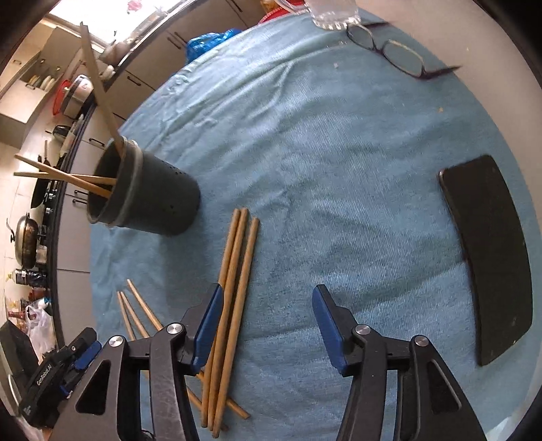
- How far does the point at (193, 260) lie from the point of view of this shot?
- Close to 20.2 centimetres.
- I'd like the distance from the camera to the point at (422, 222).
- Its depth is about 12.2 centimetres.
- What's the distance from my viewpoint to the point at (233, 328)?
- About 16.2 centimetres from the camera.
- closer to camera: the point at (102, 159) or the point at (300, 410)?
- The point at (300, 410), it seems.
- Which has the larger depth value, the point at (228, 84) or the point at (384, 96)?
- The point at (228, 84) lies farther out.
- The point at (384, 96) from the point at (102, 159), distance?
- Approximately 28.5 centimetres.
